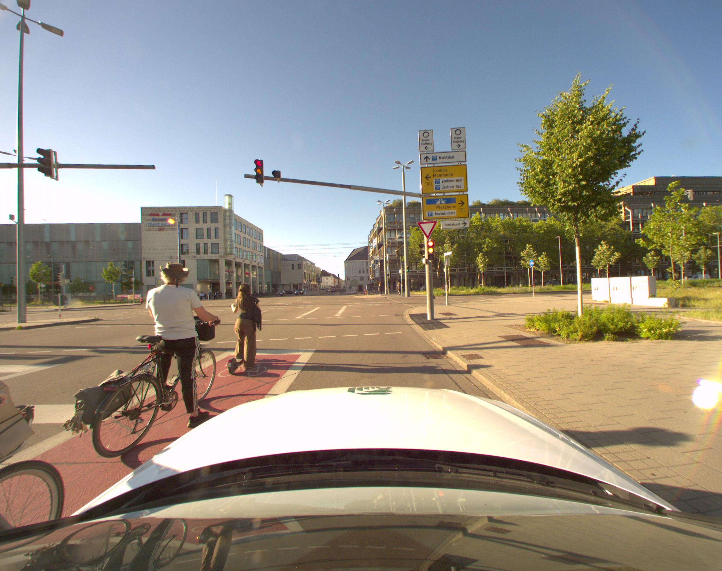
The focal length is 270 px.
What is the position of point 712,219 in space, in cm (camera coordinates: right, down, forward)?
(7875, -1455, 6143)

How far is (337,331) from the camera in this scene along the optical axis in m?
9.00

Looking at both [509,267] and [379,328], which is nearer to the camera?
[379,328]

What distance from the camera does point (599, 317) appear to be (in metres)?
6.64

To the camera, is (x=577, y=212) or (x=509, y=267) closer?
(x=577, y=212)

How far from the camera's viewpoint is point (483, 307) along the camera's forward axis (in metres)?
15.4

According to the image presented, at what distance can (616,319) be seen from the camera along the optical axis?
637 centimetres

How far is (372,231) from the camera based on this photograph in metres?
77.2

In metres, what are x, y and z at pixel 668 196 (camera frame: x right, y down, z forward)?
(19.78, -5.66, 17.68)

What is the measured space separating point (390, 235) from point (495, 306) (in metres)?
53.3

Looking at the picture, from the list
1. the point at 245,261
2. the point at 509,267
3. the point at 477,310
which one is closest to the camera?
the point at 477,310

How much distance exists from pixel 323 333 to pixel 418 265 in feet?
196

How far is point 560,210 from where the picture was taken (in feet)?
24.4

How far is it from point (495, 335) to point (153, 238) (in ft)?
245

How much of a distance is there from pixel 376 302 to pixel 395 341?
1504 cm

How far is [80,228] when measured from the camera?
5937 cm

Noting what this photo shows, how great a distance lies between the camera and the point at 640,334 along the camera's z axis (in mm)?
6060

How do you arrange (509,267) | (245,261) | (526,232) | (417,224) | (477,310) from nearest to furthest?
(417,224)
(477,310)
(526,232)
(509,267)
(245,261)

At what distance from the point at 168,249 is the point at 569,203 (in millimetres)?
73308

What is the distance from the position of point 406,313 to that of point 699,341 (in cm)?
983

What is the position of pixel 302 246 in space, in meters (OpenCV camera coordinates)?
(-8.01, -4.62, 33.93)

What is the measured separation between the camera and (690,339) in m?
5.60

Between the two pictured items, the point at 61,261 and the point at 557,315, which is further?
the point at 61,261
